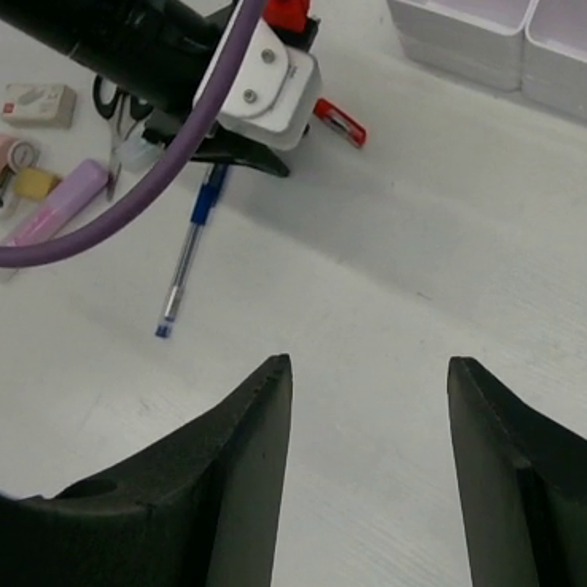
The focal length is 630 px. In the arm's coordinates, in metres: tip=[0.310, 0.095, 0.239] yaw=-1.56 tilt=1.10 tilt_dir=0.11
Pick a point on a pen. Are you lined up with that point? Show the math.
Pen: pixel (193, 241)
Going straight down, the gripper lands at: (452, 410)
Gap right in the image ≈ -0.180 m
Gap up in the image ≈ 0.122 m
Image right, in the arm's axes = (cos(yaw), sin(yaw)) = (cos(-1.56), sin(-1.56)) = (0.011, -1.000)
Image up, in the arm's axes = (-sin(yaw), cos(yaw)) = (1.000, 0.011)
Move = gap right * image right + gap up * image up = -0.180 * (0.011, -1.000) + 0.122 * (1.000, 0.011) = (0.120, 0.181) m
Target = tip + move = (0.310, 0.095) + (0.120, 0.181) = (0.430, 0.276) m
Distance to move = sqrt(0.120^2 + 0.181^2) = 0.217 m
Lined up (within 0.02 m)? 0.217 >= 0.02, so no
